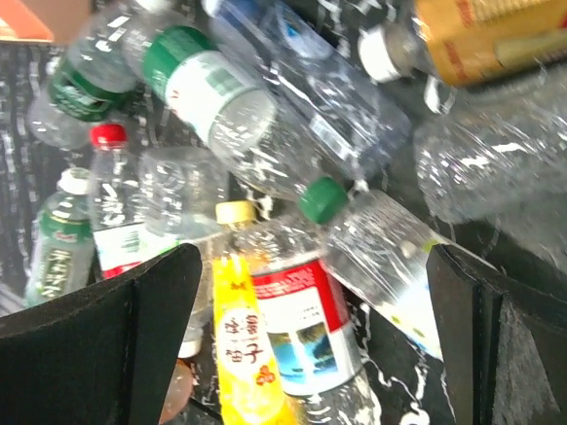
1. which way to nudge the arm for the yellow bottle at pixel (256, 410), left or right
left
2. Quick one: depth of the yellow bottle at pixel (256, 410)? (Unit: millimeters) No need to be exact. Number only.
322
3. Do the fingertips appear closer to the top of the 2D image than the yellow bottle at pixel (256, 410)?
yes
